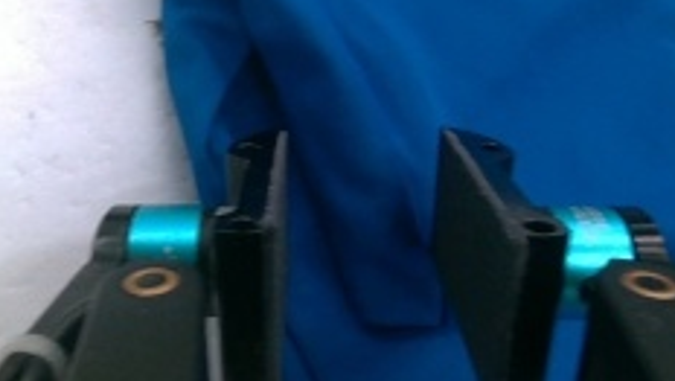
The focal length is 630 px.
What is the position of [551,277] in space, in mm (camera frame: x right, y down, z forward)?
(24, 10, 72)

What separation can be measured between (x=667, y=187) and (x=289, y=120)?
0.260 feet

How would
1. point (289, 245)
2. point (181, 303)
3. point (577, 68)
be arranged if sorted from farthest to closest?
point (577, 68), point (289, 245), point (181, 303)

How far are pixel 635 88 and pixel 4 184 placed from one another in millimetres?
129

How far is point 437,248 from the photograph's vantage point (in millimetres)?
96

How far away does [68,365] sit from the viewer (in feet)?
0.209

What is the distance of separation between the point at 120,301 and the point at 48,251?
0.127ft

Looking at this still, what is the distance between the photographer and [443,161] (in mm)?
95

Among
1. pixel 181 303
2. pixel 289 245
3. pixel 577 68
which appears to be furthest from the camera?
pixel 577 68

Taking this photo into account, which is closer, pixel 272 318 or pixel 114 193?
pixel 272 318

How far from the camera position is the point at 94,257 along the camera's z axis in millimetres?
77

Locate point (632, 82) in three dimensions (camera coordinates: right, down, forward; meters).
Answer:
(0.065, -0.024, 0.141)

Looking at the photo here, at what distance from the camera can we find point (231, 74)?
0.327ft

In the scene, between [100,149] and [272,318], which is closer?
[272,318]

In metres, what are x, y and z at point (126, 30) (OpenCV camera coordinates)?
(-0.041, -0.031, 0.120)

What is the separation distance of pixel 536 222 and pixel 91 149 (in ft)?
0.244

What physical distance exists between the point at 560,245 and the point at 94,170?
75mm

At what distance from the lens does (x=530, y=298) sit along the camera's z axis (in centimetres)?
7.2

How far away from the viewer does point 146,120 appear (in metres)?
0.111

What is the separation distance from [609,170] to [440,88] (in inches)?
1.51

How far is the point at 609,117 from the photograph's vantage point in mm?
133

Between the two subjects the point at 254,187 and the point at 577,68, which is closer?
the point at 254,187

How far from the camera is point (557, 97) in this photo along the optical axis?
0.427 feet
